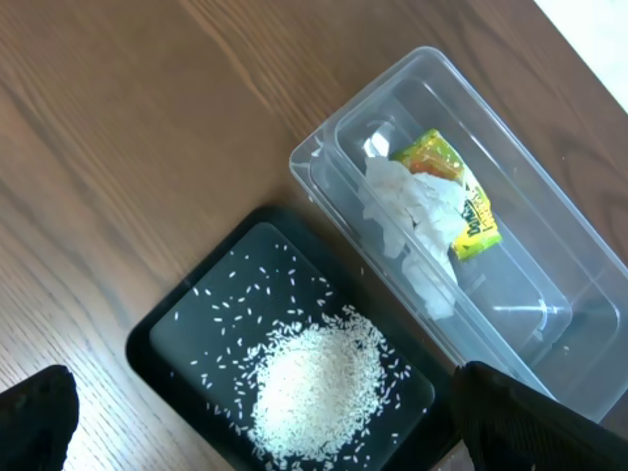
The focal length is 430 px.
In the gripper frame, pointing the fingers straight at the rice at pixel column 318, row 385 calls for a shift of 54 millimeters right and 232 millimeters down.
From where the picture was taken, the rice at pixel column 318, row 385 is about 403 millimeters away.
